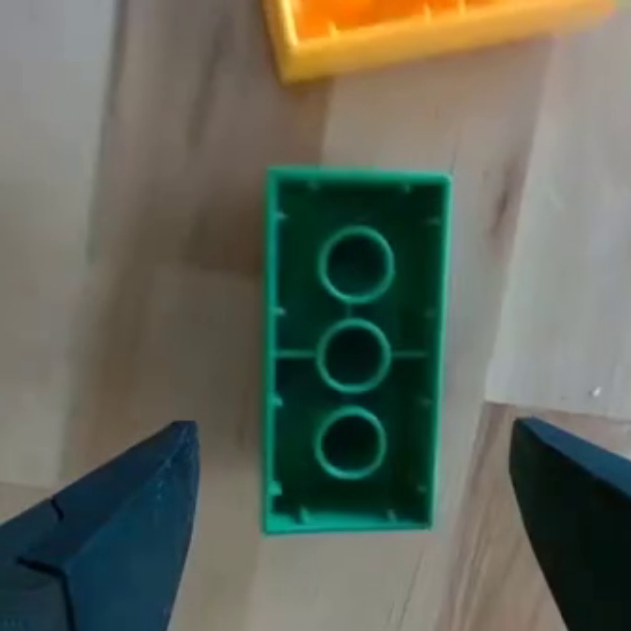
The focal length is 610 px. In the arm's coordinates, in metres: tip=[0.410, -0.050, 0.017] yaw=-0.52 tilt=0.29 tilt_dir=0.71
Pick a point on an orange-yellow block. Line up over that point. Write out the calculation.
Orange-yellow block: pixel (335, 36)
Spot straight below the gripper: (357, 440)
Offset right in the image ≈ -0.005 m
Offset up in the image ≈ 0.070 m
Image right, in the arm's axes = (cos(yaw), sin(yaw)) = (cos(-0.52), sin(-0.52)) = (0.868, -0.497)
Image up, in the arm's axes = (-sin(yaw), cos(yaw)) = (0.497, 0.868)
Move = offset right × image right + offset up × image up = -0.005 × (0.868, -0.497) + 0.070 × (0.497, 0.868) = (0.030, 0.063) m
Target = tip + move = (0.410, -0.050) + (0.030, 0.063) = (0.440, 0.013) m
Length of the move = √(0.030² + 0.063²) = 0.070 m
Lined up before moving (within 0.02 m)? 0.070 ≥ 0.02, so no
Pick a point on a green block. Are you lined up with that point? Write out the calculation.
Green block: pixel (355, 218)
Spot straight below the gripper: (357, 440)
Offset right in the image ≈ -0.001 m
Offset up in the image ≈ 0.040 m
Image right, in the arm's axes = (cos(yaw), sin(yaw)) = (cos(-0.52), sin(-0.52)) = (0.868, -0.497)
Image up, in the arm's axes = (-sin(yaw), cos(yaw)) = (0.497, 0.868)
Move = offset right × image right + offset up × image up = -0.001 × (0.868, -0.497) + 0.040 × (0.497, 0.868) = (0.019, 0.035) m
Target = tip + move = (0.410, -0.050) + (0.019, 0.035) = (0.429, -0.015) m
Length of the move = √(0.019² + 0.035²) = 0.040 m
Lined up (within 0.02 m)? 0.040 ≥ 0.02, so no
